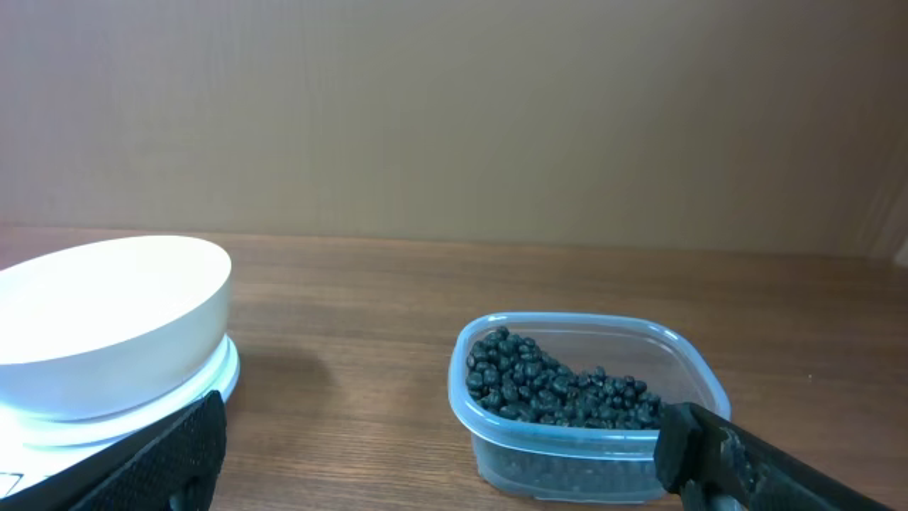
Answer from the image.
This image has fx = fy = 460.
<question>Along the approach vector, what's the offset from the TCP to the scale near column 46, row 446, in mm?</question>
<answer>I'd say 132 mm.</answer>
<question>lateral offset of the white bowl near column 115, row 305 from the gripper fingers, in mm?</question>
<answer>It comes to 277 mm left.</answer>
<question>How far to the side of the end effector does the scale lie, in mm?</question>
<answer>That's 248 mm left.</answer>
<question>Along the tool's up/down axis, how far is the scale from the gripper's pointing line, in mm?</question>
<answer>Nudge it 152 mm down.</answer>
<question>How far ahead of your fingertips is the white bowl near column 115, row 305, counting only the way the gripper faces, in mm?</question>
<answer>251 mm forward.</answer>
